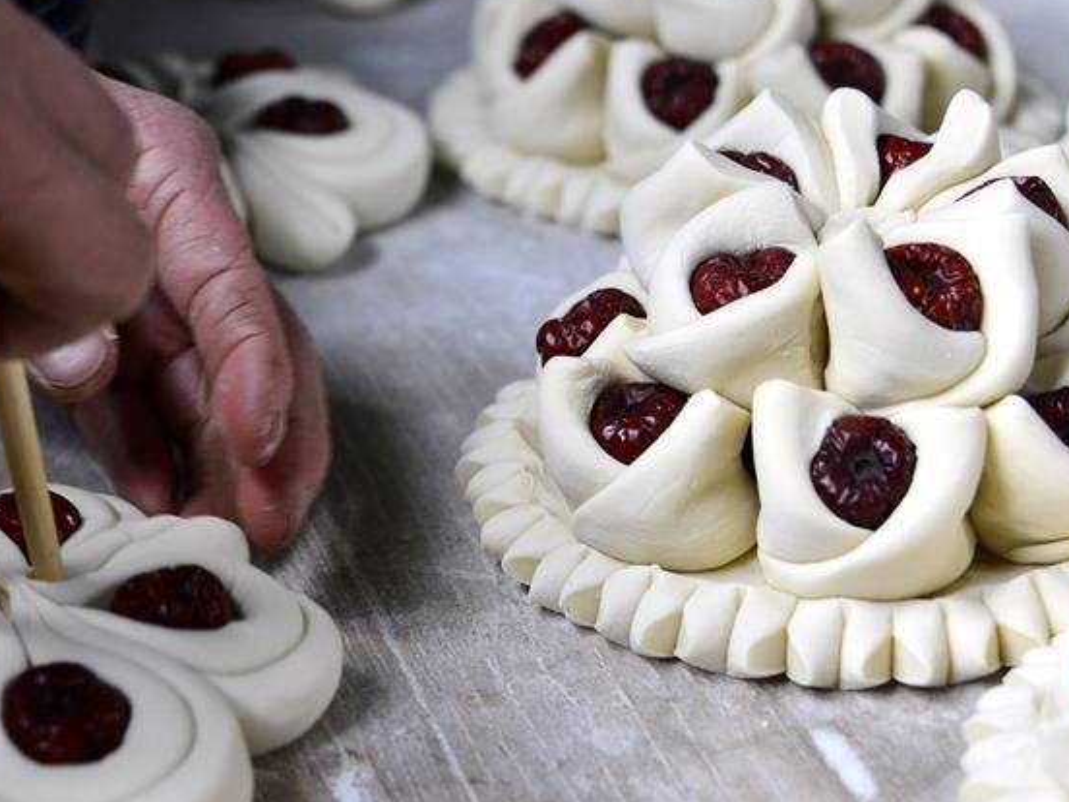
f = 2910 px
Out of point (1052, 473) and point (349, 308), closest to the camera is point (1052, 473).
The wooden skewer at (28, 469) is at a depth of 56.1 cm.
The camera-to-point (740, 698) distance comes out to 58.2 cm.
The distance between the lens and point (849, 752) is 56.7 cm.
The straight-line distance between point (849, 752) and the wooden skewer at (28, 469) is 16.9 cm.
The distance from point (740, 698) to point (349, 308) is 18.6 cm.
